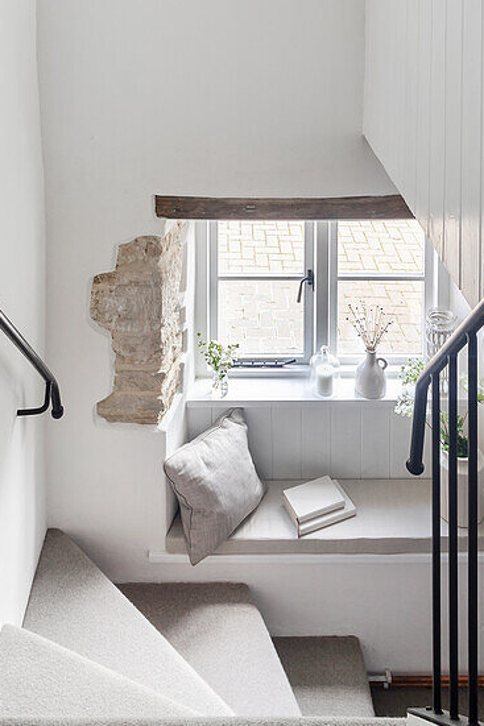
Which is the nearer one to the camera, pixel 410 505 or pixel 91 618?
pixel 91 618

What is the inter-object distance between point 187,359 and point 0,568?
1602mm

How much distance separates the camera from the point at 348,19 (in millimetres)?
3428

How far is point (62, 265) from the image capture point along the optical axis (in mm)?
3693

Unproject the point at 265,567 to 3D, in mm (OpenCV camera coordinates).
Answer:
(93, 810, 3966)

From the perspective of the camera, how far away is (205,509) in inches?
151

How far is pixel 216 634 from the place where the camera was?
367cm

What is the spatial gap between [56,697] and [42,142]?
6.40ft

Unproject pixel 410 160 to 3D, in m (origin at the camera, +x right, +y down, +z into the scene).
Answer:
(0.44, -0.53, 2.58)

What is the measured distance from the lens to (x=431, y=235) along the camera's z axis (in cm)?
226

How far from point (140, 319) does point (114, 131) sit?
71 cm

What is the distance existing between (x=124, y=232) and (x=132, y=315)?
12.4 inches

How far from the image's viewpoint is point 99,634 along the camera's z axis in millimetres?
3329

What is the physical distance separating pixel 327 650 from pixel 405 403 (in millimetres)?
1034

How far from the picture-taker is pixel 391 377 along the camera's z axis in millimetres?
4523

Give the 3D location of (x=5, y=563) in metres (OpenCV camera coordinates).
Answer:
(-0.73, 0.61, 3.04)

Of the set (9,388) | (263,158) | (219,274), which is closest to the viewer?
(9,388)

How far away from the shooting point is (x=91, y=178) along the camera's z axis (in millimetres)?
3617

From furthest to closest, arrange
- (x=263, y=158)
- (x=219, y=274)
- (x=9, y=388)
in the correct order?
1. (x=219, y=274)
2. (x=263, y=158)
3. (x=9, y=388)

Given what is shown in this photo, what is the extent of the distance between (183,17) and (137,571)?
2.15 m

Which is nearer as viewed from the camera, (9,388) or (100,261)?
(9,388)

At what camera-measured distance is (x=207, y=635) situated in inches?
144

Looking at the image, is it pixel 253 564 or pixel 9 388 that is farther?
pixel 253 564
